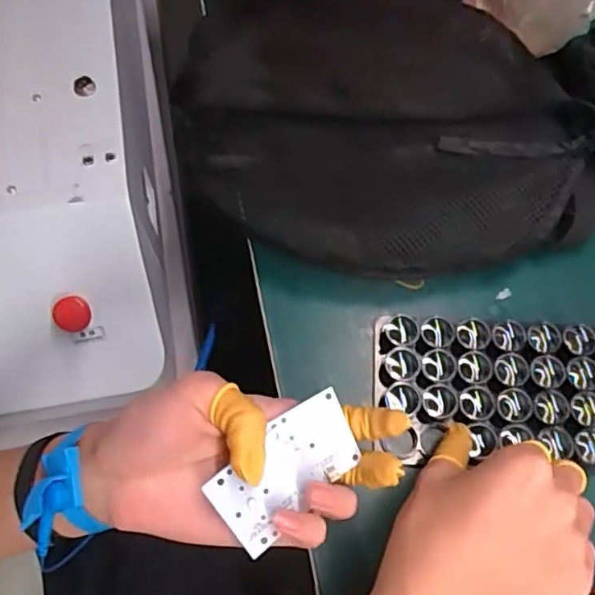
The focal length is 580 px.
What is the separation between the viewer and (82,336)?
19.39 inches

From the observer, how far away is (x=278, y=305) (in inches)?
16.68

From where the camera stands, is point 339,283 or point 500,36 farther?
point 500,36

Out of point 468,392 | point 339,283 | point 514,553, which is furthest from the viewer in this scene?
point 339,283

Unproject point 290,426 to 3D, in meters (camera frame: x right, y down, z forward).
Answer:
(-0.004, 0.065, 0.290)

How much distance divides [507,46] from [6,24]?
0.49 m

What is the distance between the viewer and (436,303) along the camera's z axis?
1.364 feet

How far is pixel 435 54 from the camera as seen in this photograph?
0.44m

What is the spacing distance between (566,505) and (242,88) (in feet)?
1.14

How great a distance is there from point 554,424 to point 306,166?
241 mm

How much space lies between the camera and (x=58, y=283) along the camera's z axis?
474 millimetres

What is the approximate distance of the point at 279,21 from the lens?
1.482 ft

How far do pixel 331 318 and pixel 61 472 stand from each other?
0.689 ft

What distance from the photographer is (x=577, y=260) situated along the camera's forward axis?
41.9 centimetres

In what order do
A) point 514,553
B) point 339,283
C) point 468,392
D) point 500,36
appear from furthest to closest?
1. point 500,36
2. point 339,283
3. point 468,392
4. point 514,553

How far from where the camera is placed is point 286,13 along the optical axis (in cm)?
45.6

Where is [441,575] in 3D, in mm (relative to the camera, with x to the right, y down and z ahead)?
(64, 124, 252)

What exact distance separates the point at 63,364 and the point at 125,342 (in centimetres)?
5.7

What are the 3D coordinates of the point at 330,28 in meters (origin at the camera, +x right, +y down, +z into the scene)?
(0.024, -0.195, 0.440)

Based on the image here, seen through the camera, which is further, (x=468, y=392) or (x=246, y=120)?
(x=246, y=120)

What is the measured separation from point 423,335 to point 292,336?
98mm

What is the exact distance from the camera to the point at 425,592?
0.25 metres

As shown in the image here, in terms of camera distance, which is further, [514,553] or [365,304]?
[365,304]
